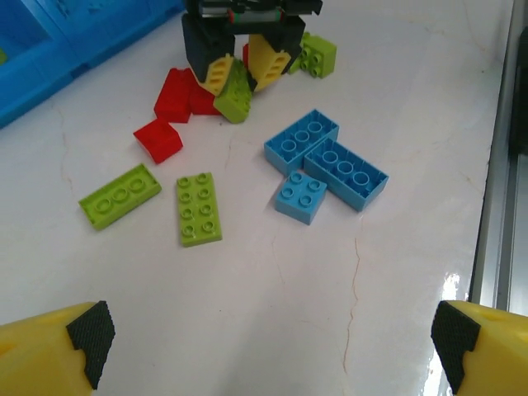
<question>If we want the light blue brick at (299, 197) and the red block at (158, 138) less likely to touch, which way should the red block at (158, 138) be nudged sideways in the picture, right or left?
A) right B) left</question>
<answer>B) left</answer>
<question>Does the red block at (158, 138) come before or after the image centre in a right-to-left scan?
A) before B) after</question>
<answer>B) after</answer>
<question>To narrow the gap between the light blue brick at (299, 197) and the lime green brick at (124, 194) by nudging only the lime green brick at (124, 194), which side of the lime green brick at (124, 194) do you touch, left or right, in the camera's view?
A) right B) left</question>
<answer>B) left</answer>
